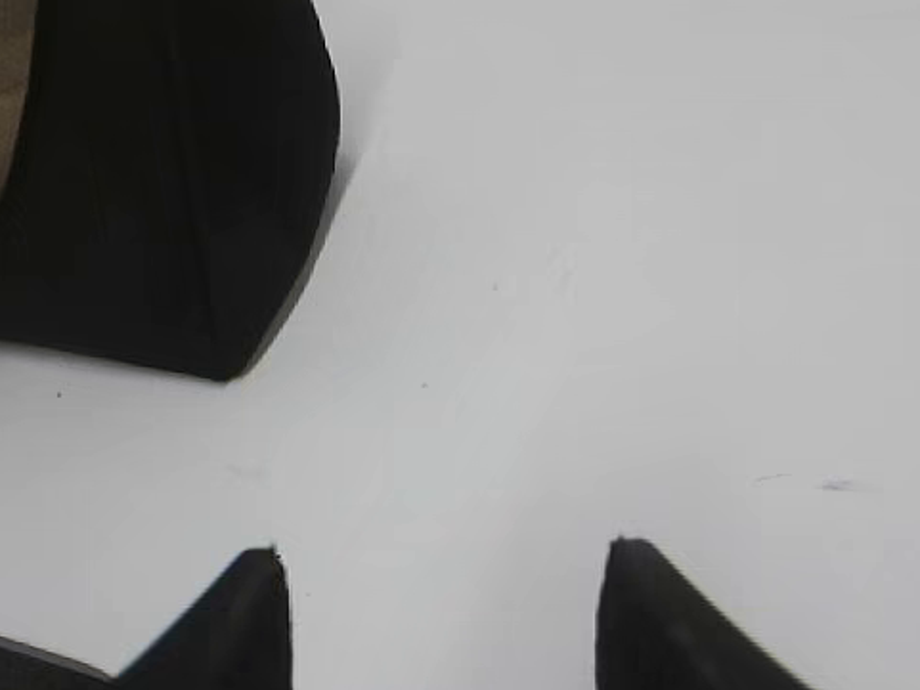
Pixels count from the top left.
Gripper needs to go left or right to reach the bag @ column 146, row 237? Relative to the end effector, the bag @ column 146, row 237 falls on the left.
How far must the jaws travel forward to reach the level of the bag @ column 146, row 237? The approach-axis offset between the TCP and the bag @ column 146, row 237 is 24.3 cm.
